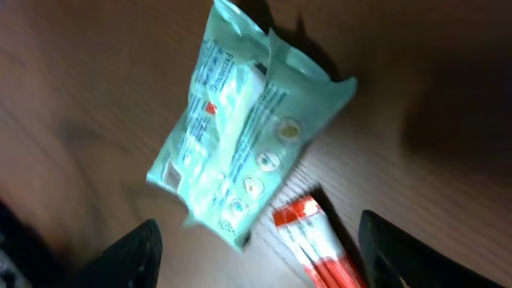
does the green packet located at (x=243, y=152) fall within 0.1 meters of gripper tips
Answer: yes
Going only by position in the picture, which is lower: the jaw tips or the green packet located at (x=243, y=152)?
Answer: the jaw tips
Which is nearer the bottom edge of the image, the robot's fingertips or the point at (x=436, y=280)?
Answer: the point at (x=436, y=280)
